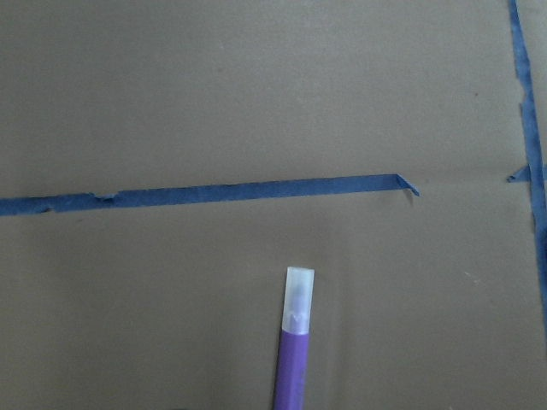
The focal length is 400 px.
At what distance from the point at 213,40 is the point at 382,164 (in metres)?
0.128

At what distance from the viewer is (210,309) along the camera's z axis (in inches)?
9.04

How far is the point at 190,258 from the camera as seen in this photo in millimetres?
231

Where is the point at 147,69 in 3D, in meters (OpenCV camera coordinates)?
(-0.076, -0.081, 0.238)

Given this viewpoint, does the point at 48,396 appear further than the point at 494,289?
No

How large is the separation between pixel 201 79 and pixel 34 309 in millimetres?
165

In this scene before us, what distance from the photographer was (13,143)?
23.0cm

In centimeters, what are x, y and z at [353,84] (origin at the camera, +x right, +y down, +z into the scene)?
(4.9, -7.4, 24.5)

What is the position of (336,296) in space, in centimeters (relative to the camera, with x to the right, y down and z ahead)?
(3.7, 5.5, 23.4)

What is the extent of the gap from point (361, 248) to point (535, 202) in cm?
11.4

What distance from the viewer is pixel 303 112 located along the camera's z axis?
24.2 centimetres

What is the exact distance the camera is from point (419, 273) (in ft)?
0.783

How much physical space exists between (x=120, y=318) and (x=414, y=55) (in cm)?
23.9

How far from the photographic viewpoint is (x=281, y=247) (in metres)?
0.235

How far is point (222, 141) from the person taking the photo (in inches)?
9.34

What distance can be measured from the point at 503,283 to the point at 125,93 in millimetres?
256

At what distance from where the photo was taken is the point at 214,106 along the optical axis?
0.238 metres

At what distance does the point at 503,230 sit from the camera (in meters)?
0.244

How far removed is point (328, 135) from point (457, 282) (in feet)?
0.390
